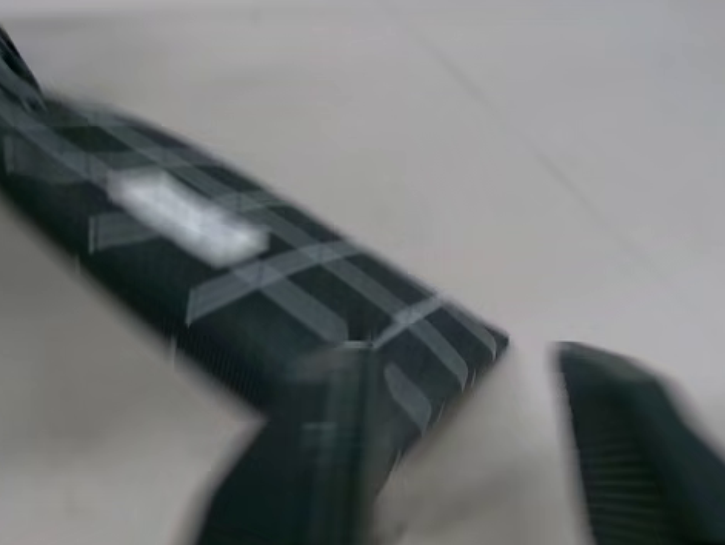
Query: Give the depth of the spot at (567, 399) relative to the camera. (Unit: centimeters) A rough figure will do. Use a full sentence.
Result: Relative to the camera, the spot at (567, 399) sits at a depth of 9cm.
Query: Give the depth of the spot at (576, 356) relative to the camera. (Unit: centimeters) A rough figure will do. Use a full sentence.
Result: Relative to the camera, the spot at (576, 356) sits at a depth of 9cm.
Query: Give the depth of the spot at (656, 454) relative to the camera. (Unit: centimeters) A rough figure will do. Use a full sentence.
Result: Relative to the camera, the spot at (656, 454) sits at a depth of 6cm.
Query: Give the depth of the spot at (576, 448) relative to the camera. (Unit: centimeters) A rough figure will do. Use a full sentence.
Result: Relative to the camera, the spot at (576, 448) sits at a depth of 9cm.
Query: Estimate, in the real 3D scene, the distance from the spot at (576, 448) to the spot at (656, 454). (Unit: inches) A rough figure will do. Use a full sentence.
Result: Going straight from the spot at (576, 448) to the spot at (656, 454) covers 1in.
